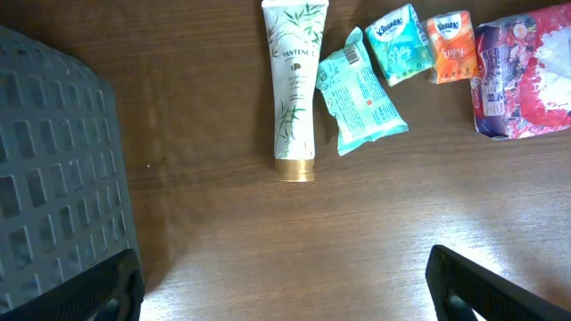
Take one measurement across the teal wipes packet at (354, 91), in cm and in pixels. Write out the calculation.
True size ~ 11.2 cm
Endpoints: (339, 50), (373, 141)
Size in pixels = sqrt((373 - 339)**2 + (141 - 50)**2) = 97 px
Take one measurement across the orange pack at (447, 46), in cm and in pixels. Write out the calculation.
True size ~ 4.9 cm
Endpoints: (430, 49), (474, 44)
Size in pixels = sqrt((474 - 430)**2 + (49 - 44)**2) = 44 px
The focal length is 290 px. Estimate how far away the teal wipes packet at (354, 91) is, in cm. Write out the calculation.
Distance from the camera = focal length * true size / size in pixels = 290 * 11.2 / 97 = 33.5 cm
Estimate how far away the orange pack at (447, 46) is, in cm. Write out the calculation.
Distance from the camera = focal length * true size / size in pixels = 290 * 4.9 / 44 = 32.3 cm
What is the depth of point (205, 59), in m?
0.357
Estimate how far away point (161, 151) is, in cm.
37.5
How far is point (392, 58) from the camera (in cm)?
32.5
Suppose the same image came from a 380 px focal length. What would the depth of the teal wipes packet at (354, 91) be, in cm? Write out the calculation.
Distance from the camera = focal length * true size / size in pixels = 380 * 11.2 / 97 = 43.9 cm
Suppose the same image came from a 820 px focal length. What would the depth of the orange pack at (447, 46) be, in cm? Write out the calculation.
Distance from the camera = focal length * true size / size in pixels = 820 * 4.9 / 44 = 91.3 cm
